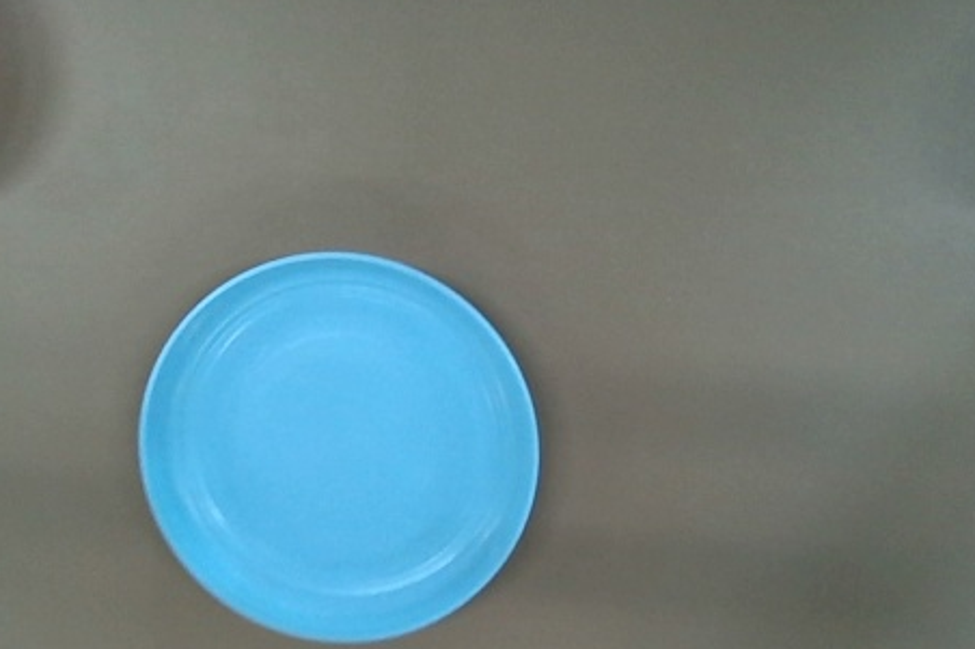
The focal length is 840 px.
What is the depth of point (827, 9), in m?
0.379
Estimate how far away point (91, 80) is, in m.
0.407
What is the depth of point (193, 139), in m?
0.410
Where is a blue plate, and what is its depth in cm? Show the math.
Location: (339, 423)
Edges: (141, 447), (538, 447)
Apparent span = 538 - 141 = 397 px
Physical span ≈ 20.1 cm
Distance from the camera = focal length * physical span / apparent span = 840 * 20.1 / 397 = 42.5 cm
